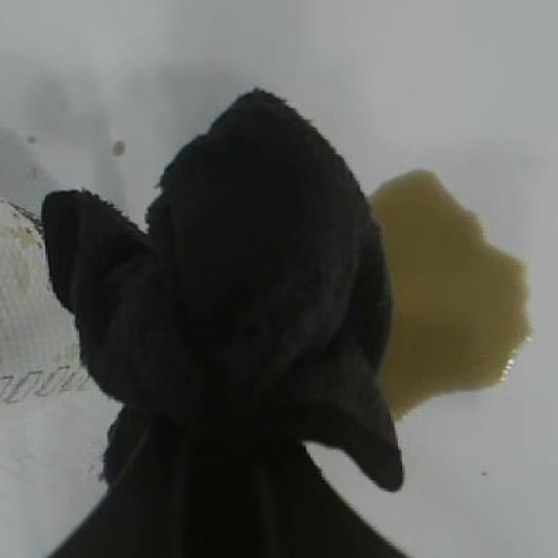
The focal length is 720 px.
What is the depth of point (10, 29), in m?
0.316
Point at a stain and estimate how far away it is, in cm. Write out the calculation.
Position in the image: (460, 291)
Endpoints: (447, 190), (457, 391)
Size in pixels = √((457 − 447)² + (391 − 190)²) = 201 px
Physical size ≈ 6.3 cm
Distance from the camera = focal length × physical size / size in pixels = 720 × 6.3 / 201 = 22.6 cm
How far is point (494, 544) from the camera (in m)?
0.214
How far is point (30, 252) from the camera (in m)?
0.195
